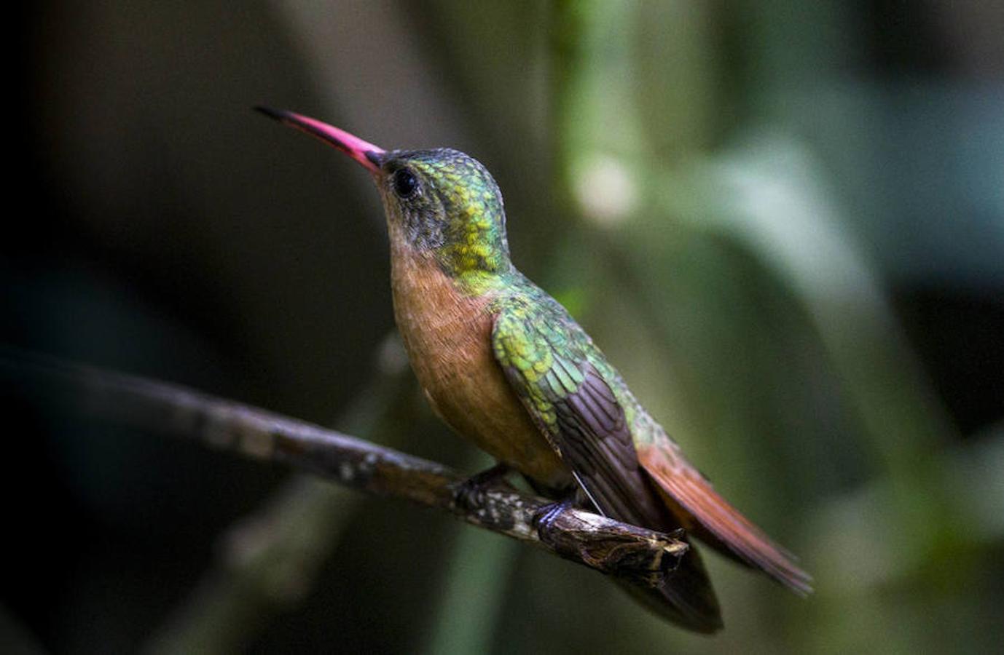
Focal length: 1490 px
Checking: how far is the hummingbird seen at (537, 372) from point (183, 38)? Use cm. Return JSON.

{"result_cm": 11.0}

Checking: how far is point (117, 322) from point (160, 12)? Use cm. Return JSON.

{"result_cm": 6.0}

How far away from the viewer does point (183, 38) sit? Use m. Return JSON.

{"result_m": 0.280}

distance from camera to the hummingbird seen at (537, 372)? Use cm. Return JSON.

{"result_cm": 21.5}

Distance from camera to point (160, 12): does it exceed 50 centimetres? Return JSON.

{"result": false}

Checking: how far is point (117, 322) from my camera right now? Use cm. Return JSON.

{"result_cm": 29.2}

